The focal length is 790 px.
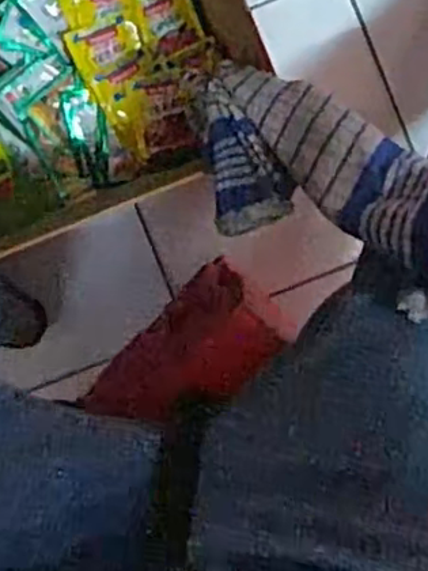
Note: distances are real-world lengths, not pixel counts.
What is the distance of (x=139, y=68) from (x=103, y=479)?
0.419 metres

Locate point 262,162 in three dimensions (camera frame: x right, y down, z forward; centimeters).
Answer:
(3.4, -8.6, 54.1)

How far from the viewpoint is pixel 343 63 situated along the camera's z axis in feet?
2.800

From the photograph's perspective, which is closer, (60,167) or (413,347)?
(413,347)

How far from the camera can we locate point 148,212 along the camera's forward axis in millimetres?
852

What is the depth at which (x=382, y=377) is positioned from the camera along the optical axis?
515 mm

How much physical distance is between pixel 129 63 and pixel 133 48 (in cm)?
1.6

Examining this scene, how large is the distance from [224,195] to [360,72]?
1.245ft

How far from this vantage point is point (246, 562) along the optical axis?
0.465 meters

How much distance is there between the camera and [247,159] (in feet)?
1.788

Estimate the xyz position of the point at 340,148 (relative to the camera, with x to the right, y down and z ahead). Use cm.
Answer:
(8.6, -9.4, 53.2)

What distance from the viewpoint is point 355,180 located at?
0.525 meters

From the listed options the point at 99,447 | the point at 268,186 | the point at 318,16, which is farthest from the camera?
the point at 318,16

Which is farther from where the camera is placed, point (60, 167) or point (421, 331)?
point (60, 167)

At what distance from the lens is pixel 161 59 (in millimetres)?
755

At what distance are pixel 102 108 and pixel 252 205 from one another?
0.280m

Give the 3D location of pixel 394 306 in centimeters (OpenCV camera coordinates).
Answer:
(11.5, 1.2, 51.5)

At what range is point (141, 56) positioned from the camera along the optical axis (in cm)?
75.3

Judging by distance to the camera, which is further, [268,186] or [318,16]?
[318,16]

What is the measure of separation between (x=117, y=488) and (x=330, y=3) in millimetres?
655

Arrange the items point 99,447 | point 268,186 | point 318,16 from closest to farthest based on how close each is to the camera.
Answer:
point 99,447, point 268,186, point 318,16

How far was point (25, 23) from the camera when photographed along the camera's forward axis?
74.9 cm
